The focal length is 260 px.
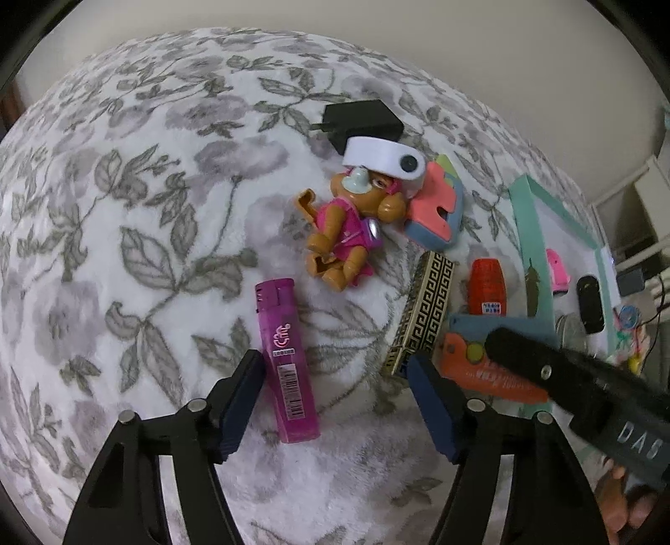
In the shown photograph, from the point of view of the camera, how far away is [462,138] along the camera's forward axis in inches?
9.27

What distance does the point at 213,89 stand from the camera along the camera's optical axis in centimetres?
17.2

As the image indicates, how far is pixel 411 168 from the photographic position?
12.2cm

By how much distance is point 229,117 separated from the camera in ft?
0.540

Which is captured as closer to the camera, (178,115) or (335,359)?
(335,359)

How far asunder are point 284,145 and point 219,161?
0.048 metres

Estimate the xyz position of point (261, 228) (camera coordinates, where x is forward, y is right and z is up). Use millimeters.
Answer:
(142, -41, 34)

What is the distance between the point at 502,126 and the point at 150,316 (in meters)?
0.516

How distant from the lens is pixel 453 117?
9.66 inches

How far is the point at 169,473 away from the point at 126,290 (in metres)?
0.103

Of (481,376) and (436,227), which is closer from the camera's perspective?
(481,376)

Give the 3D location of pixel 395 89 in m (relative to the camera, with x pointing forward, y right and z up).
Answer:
(0.220, 0.070, 0.224)

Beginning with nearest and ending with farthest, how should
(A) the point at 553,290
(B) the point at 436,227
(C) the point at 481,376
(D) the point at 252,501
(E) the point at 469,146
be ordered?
(D) the point at 252,501, (C) the point at 481,376, (B) the point at 436,227, (A) the point at 553,290, (E) the point at 469,146

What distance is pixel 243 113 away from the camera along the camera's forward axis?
0.554ft

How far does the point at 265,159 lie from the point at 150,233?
91 mm

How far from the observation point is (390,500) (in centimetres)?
11.0

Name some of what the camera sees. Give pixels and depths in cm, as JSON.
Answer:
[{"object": "purple lighter", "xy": [286, 365], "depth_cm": 11.4}]

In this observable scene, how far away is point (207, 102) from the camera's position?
0.166m
